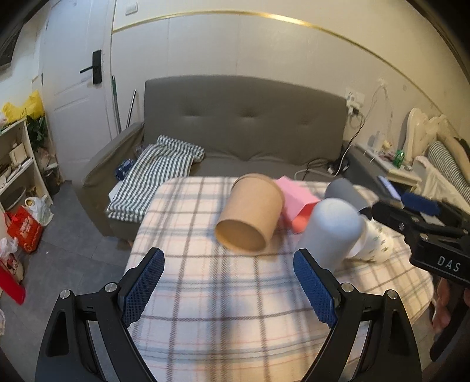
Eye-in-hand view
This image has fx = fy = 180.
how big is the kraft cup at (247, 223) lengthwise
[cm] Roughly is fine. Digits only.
12

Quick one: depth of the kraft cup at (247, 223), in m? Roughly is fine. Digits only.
0.20

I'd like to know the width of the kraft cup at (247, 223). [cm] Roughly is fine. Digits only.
7

